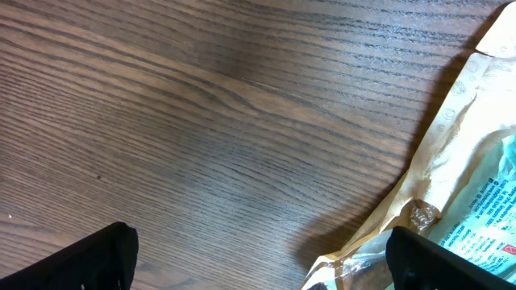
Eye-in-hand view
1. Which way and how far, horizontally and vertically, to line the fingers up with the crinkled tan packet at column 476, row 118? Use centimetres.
11.6 cm to the right and 2.5 cm up, then it's aligned.
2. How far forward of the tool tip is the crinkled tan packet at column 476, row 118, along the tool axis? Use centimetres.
5.9 cm from the fingertips.
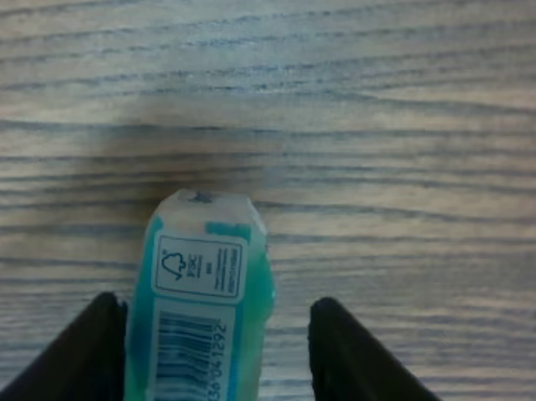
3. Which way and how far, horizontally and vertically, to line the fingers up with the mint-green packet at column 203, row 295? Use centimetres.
0.5 cm to the left and 1.2 cm up, then it's aligned.
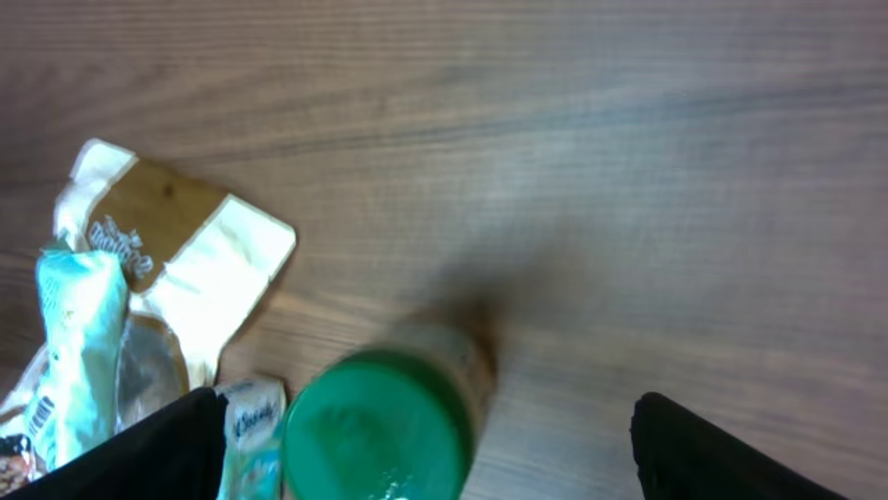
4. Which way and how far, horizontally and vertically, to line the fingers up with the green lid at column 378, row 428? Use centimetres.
2.0 cm to the left and 4.2 cm down, then it's aligned.
